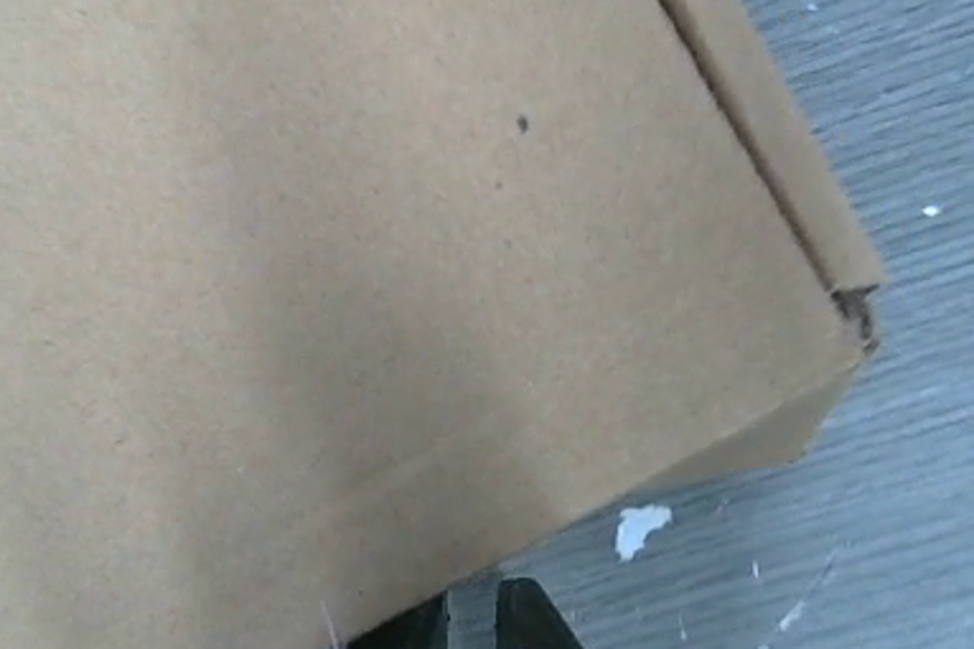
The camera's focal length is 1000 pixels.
Question: Should the hand be moved left or right to match up with the cardboard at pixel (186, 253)?
Answer: left

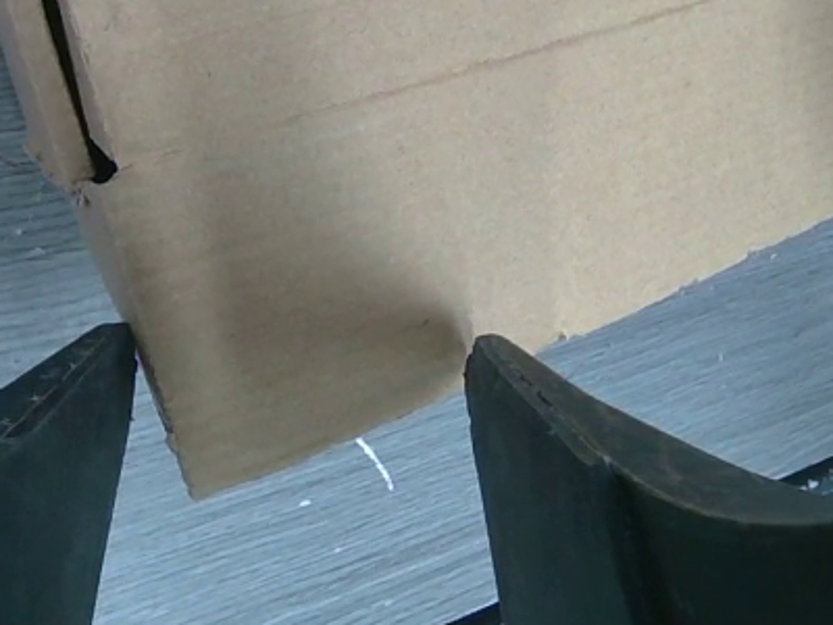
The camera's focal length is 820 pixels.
Question: Should the hand be moved left or right to match up with the cardboard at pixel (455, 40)?
Answer: right

